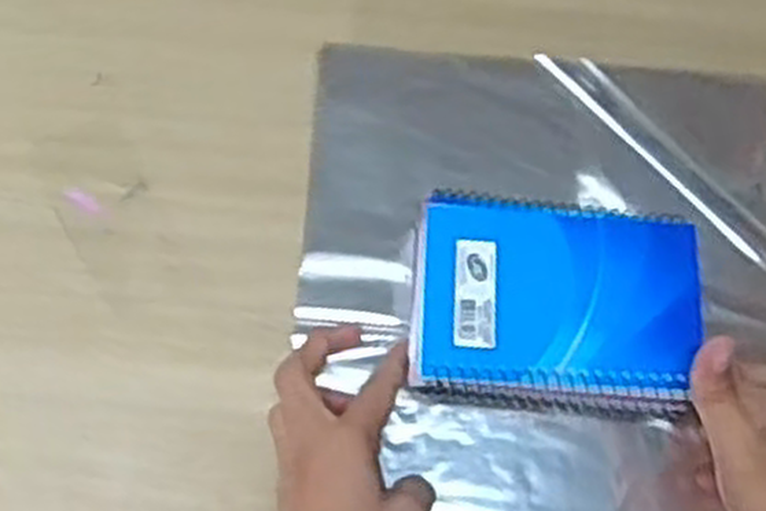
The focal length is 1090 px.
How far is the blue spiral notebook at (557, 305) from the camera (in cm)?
51.3
